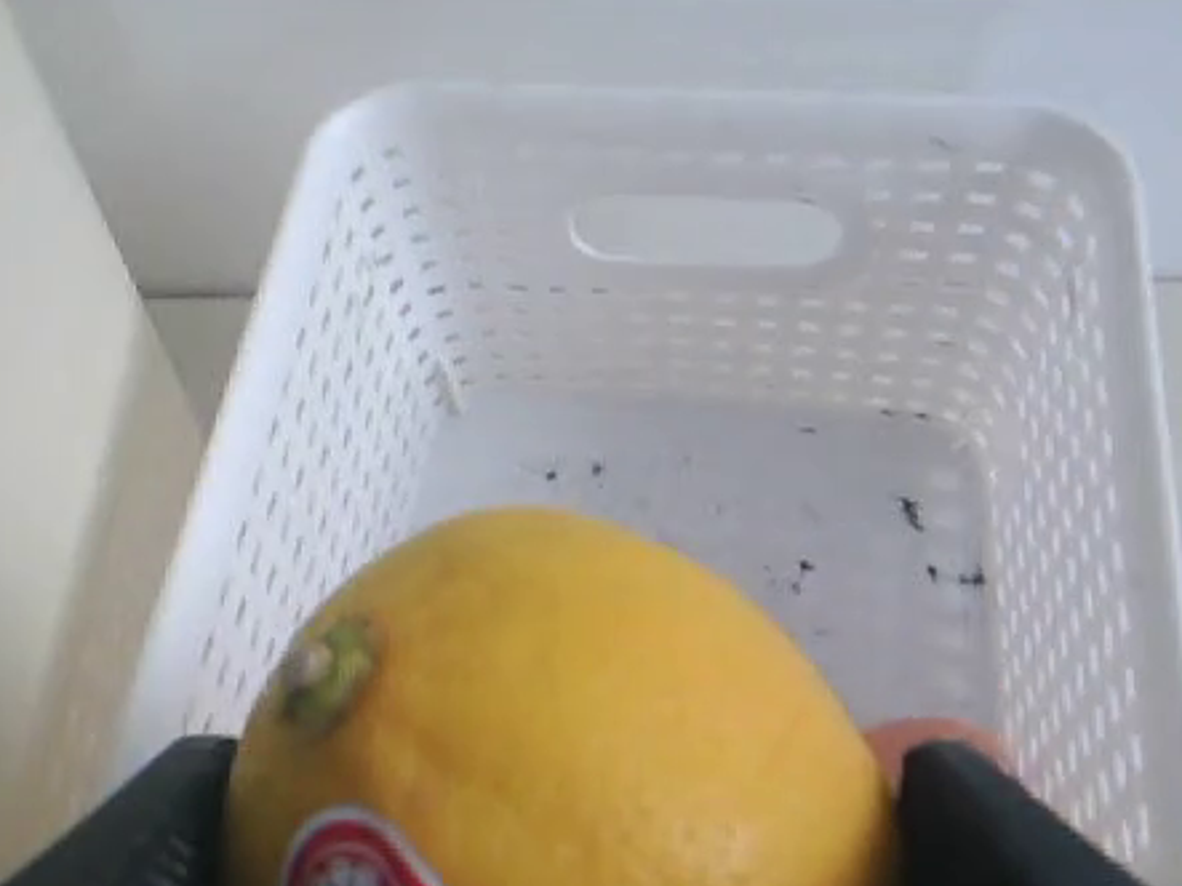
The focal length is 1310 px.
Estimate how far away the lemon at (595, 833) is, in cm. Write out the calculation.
Real size ≈ 5.3 cm
Edges: (228, 833), (895, 833)
Apparent size = 895 − 228 = 667 px
Distance = focal length × real size ÷ apparent size = 1310 × 5.3 ÷ 667 = 10.4 cm
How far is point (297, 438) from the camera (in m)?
0.23
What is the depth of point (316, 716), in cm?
9.7
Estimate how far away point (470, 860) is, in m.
0.09
